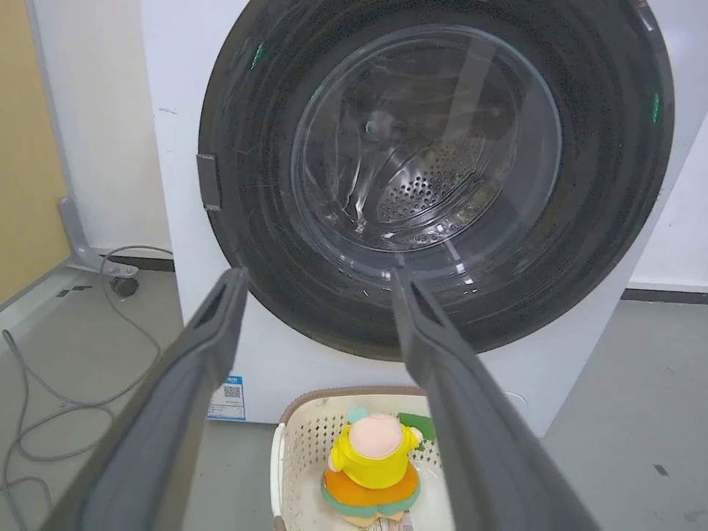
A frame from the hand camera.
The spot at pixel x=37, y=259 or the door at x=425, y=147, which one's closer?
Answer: The door at x=425, y=147 is in front.
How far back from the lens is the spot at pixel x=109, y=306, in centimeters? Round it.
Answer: Its depth is about 93 cm.
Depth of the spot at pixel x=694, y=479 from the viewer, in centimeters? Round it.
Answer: 66 cm from the camera.
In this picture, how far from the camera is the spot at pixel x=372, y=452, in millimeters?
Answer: About 506 mm.
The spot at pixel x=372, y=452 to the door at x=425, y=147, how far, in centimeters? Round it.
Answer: About 42 cm, straight-line.
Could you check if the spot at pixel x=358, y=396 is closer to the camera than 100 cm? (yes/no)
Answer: Yes.
